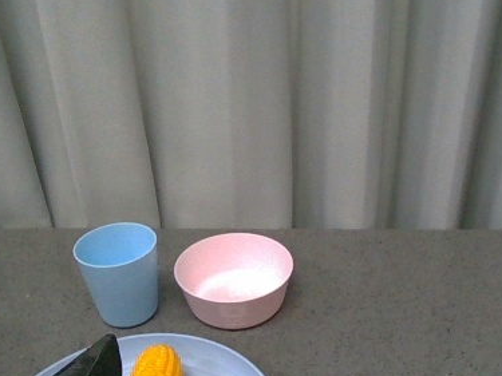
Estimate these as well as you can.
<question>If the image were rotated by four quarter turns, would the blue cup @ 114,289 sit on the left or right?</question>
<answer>left</answer>
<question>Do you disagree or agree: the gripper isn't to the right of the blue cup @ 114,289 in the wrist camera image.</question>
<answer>disagree</answer>
